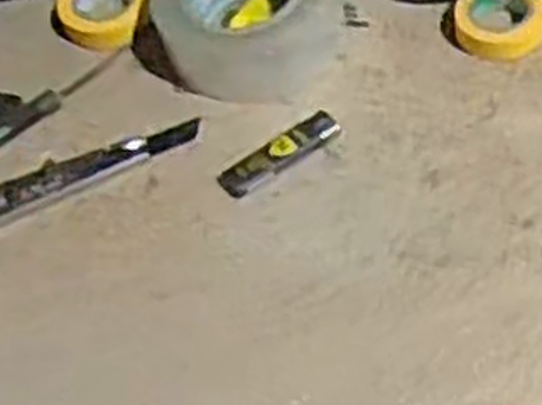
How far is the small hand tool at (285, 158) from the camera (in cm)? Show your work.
Opposite edges: (222, 189), (335, 119)
Physical size across the line of sight ≈ 8.5 cm
Apparent size = sqrt((335 - 222)^2 + (189 - 119)^2) = 133 px
Focal length ≈ 1100 px
Depth = focal length * physical size / apparent size = 1100 * 8.5 / 133 = 70.3 cm
